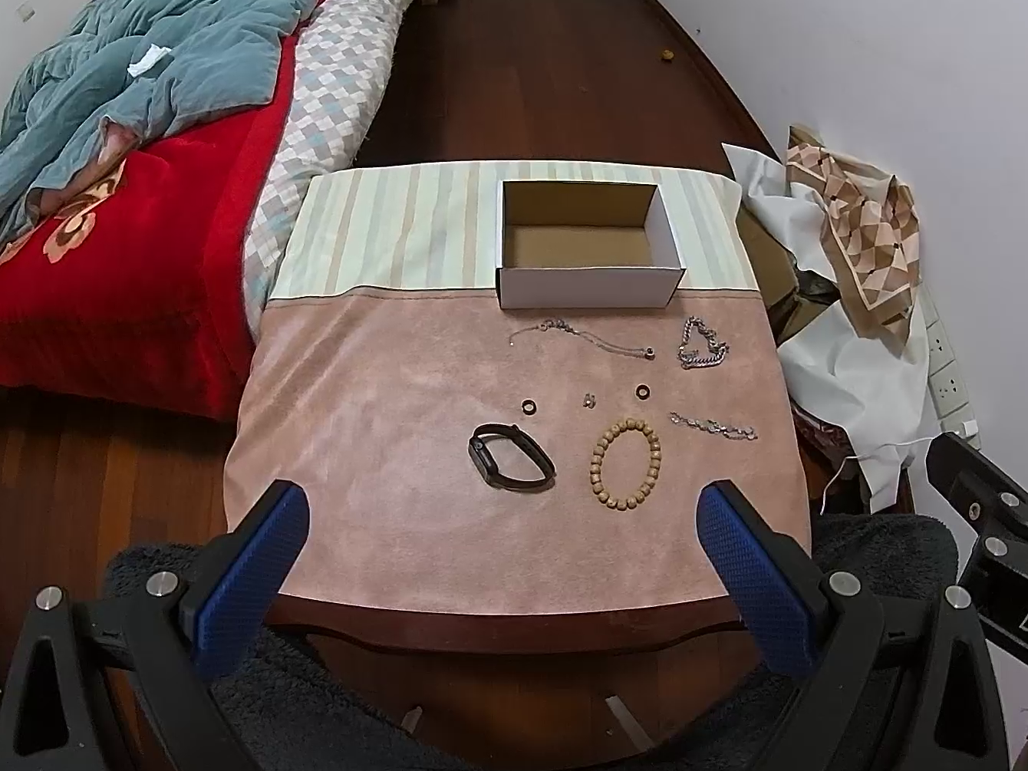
In the real world, how wide is the black watch (metres)? Approx. 0.069 metres.
When you look at this photo, can you tell me which of the two, the striped cloth at (413, 225) or the black watch, is positioned farther away from the camera that took it? The striped cloth.
Length of the straight line joining the white cardboard box at (597, 245) and the striped cloth at (413, 225) (metres)? Approx. 0.217 metres.
